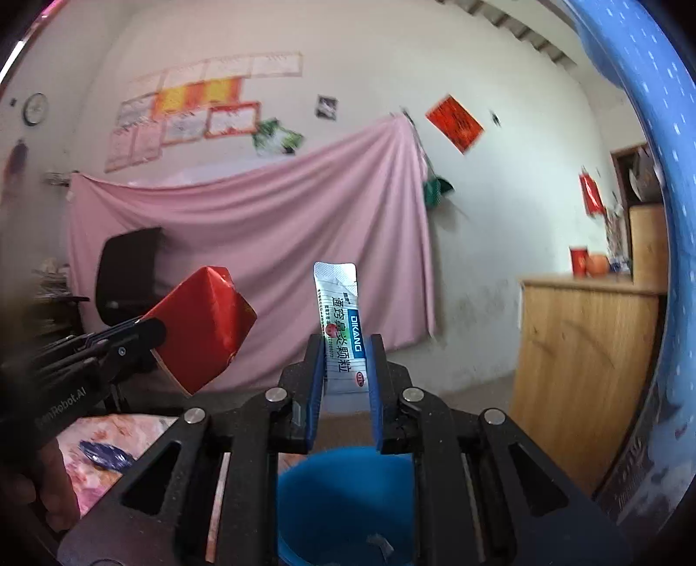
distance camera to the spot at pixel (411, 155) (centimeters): 120.8
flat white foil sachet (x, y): (342, 331)
